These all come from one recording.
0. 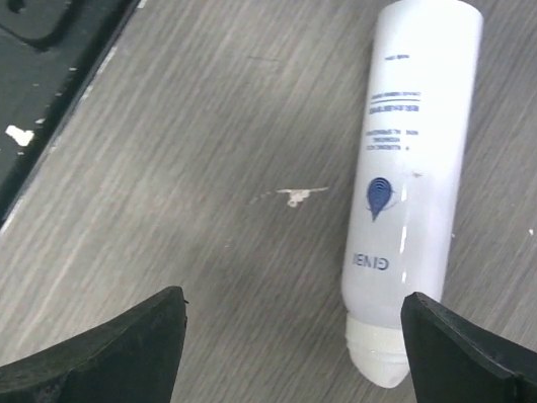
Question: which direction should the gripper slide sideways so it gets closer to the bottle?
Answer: right

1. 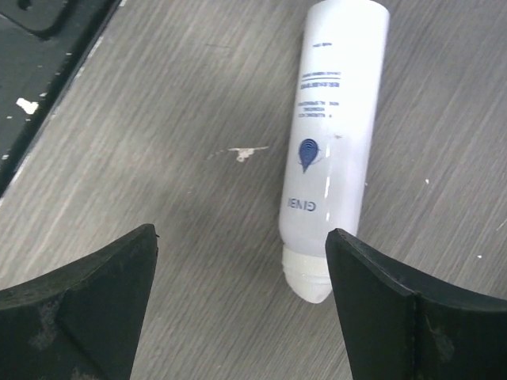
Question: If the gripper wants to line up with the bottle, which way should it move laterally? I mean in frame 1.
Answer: right

